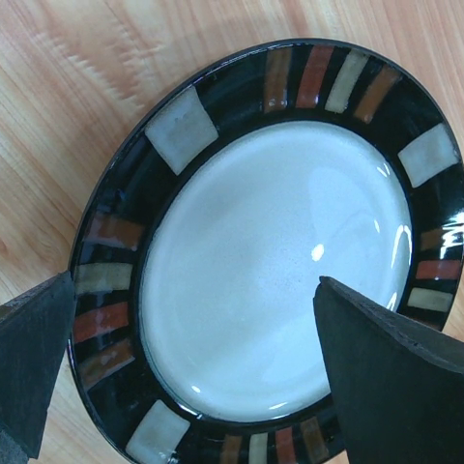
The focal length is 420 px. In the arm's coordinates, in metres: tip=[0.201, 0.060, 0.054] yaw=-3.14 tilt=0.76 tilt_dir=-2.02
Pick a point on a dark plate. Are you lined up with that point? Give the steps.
Dark plate: pixel (266, 87)
Going straight down, the gripper lands at: (162, 258)
Gap right in the picture ≈ 0.041 m
Gap up in the picture ≈ 0.072 m
Picture right, in the arm's axes = (cos(yaw), sin(yaw)) = (cos(-3.14), sin(-3.14)) = (-1.000, -0.002)
Picture up, in the arm's axes = (-sin(yaw), cos(yaw)) = (0.002, -1.000)
Move = gap right × picture right + gap up × picture up = 0.041 × (-1.000, -0.002) + 0.072 × (0.002, -1.000) = (-0.041, -0.072) m
Target = tip + move = (0.201, 0.060) + (-0.041, -0.072) = (0.160, -0.012) m
Length of the move = √((-0.041)² + (-0.072)²) = 0.083 m
Lined up (within 0.02 m)? 0.083 ≥ 0.02, so no
